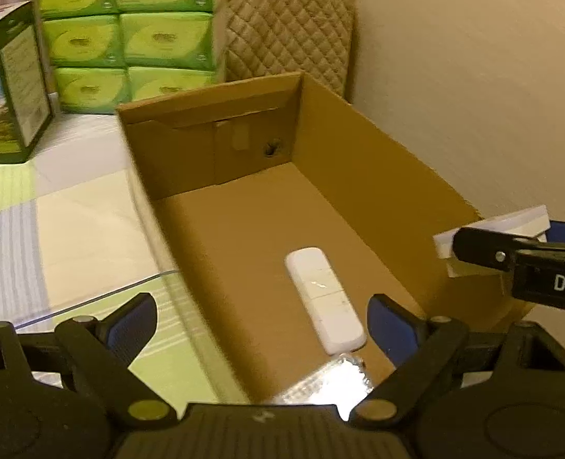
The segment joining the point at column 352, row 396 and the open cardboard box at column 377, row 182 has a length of 0.20 m.
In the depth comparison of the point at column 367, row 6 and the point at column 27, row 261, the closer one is the point at column 27, row 261.
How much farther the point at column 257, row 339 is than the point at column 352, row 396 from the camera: 0.07 m.
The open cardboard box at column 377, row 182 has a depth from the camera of 0.37 m.
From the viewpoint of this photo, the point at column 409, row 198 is 0.34 m away.
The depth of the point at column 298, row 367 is 0.32 m.
